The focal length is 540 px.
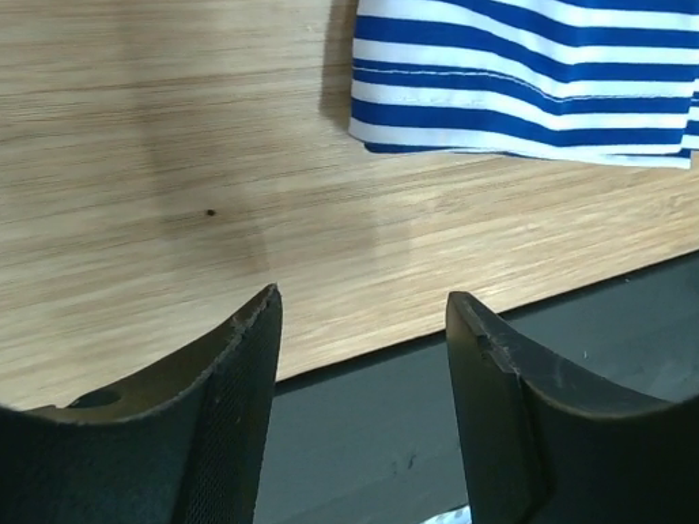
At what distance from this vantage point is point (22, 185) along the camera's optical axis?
0.12 m

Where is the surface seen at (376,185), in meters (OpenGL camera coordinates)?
(0.008, 0.022, -0.156)

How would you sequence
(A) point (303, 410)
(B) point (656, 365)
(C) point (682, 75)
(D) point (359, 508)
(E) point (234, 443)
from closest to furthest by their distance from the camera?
(E) point (234, 443), (C) point (682, 75), (A) point (303, 410), (D) point (359, 508), (B) point (656, 365)

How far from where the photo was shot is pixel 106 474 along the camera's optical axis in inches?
2.08

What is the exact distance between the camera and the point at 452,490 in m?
0.25

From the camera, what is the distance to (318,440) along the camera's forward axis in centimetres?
19.6

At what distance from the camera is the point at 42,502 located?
48 mm

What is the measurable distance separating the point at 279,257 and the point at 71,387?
66 millimetres

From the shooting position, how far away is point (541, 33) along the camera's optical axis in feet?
0.45

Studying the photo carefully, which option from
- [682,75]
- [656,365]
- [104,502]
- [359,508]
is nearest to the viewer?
[104,502]

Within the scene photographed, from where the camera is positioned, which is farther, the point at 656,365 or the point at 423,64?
the point at 656,365

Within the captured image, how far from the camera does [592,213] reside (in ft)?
0.65

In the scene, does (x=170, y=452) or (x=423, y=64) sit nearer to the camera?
(x=170, y=452)

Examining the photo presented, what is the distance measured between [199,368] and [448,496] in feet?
0.64

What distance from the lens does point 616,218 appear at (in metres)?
0.21

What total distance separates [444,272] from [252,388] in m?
0.09

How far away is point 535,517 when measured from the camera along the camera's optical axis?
2.89 inches

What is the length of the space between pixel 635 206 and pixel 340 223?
12.9cm

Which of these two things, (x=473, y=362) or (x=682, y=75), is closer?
(x=473, y=362)

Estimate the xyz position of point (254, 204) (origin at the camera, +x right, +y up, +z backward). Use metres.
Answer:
(-0.025, 0.015, -0.145)

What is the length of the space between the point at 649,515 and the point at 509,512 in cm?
4.0

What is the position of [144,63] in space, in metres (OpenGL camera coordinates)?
(-0.045, 0.044, -0.118)

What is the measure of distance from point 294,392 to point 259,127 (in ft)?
0.30
